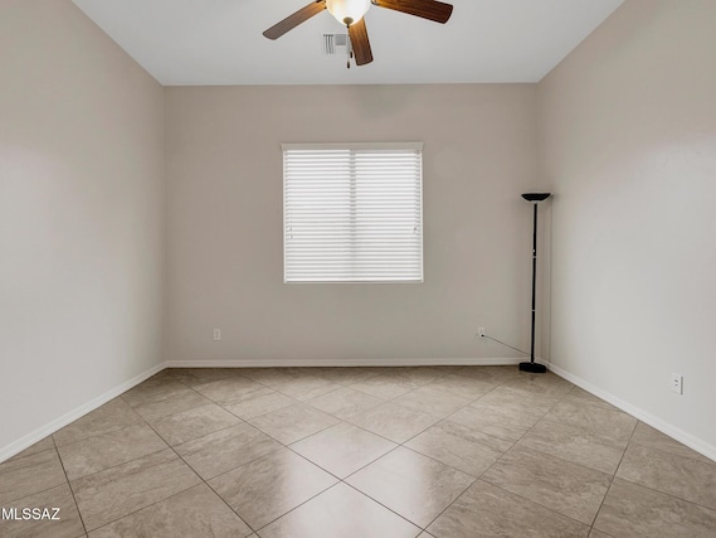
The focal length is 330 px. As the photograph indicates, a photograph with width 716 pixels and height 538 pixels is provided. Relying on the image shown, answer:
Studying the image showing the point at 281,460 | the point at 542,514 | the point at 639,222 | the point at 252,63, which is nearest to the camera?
the point at 542,514

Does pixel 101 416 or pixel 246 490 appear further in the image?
pixel 101 416

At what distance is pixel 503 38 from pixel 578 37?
650mm

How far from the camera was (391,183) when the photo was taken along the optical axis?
363cm

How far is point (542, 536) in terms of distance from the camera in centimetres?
139

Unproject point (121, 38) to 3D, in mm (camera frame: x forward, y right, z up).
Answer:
(2830, -2027, 1972)

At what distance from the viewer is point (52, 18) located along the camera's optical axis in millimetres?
2263

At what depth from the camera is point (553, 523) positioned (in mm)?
1463

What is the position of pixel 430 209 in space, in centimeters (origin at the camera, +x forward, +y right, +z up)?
(362, 78, 64)

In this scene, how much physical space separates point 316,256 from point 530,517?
9.09 feet

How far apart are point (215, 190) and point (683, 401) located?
4233 millimetres

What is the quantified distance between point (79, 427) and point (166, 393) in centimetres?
66

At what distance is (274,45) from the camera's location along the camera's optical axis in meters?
2.94

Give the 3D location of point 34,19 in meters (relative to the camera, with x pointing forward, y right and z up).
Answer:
(2.13, -2.10, 1.61)

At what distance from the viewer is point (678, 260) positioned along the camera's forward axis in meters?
2.17

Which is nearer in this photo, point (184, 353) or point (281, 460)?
point (281, 460)

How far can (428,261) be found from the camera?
363cm

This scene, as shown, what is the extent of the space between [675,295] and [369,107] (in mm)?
3064

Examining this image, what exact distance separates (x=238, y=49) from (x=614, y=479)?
4.11 metres

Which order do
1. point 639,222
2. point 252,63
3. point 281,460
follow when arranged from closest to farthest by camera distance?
point 281,460 → point 639,222 → point 252,63

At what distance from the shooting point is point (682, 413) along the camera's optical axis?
2163 millimetres

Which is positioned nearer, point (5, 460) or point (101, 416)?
point (5, 460)

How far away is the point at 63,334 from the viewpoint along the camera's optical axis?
2363mm
